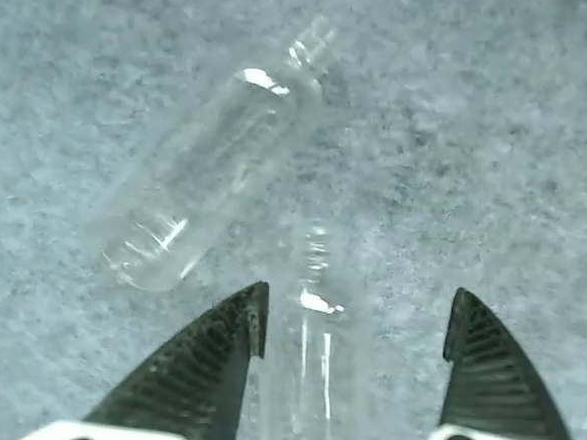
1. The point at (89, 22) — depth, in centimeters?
18.3 centimeters
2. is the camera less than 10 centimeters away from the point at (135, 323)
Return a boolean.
false
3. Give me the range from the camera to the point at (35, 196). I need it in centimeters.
20.1 centimeters
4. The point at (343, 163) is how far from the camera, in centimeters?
17.7 centimeters
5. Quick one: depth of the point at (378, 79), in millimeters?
170 millimeters
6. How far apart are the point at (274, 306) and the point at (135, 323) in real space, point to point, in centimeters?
6.3 centimeters
